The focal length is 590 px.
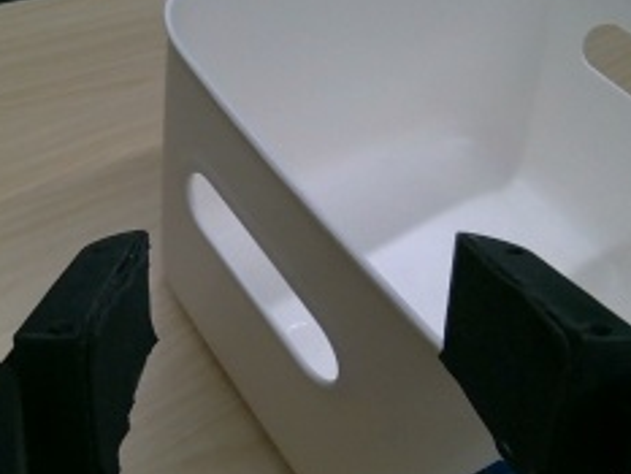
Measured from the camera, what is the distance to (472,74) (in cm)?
35.6

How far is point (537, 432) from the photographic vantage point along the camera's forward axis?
7.9cm

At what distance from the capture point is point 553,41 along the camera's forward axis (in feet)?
1.142

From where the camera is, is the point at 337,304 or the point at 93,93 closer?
the point at 337,304

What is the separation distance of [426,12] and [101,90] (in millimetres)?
203

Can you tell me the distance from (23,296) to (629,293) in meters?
0.324

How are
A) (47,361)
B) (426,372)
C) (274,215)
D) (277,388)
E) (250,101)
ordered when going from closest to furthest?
1. (47,361)
2. (426,372)
3. (274,215)
4. (277,388)
5. (250,101)

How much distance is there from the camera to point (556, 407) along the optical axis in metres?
0.075

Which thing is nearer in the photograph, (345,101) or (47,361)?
(47,361)

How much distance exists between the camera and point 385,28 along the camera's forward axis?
11.54 inches

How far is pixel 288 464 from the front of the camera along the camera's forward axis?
0.254 m

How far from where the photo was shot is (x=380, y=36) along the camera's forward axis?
0.967ft

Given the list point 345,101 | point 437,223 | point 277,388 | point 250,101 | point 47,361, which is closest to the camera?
point 47,361

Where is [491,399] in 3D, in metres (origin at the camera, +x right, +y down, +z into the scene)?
(0.026, 0.024, 0.090)

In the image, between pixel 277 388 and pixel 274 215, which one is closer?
pixel 274 215

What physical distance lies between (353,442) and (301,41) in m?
0.168

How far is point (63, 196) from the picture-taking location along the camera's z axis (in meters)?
0.309

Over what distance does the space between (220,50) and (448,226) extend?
0.620 feet

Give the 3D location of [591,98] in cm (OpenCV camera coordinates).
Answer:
(15.2, -7.6, 34.4)

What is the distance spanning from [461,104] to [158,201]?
0.195 metres

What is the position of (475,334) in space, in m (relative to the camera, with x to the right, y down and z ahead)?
(0.025, 0.015, 0.094)

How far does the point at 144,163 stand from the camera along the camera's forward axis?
33.8 cm

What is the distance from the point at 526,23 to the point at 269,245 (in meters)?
0.247
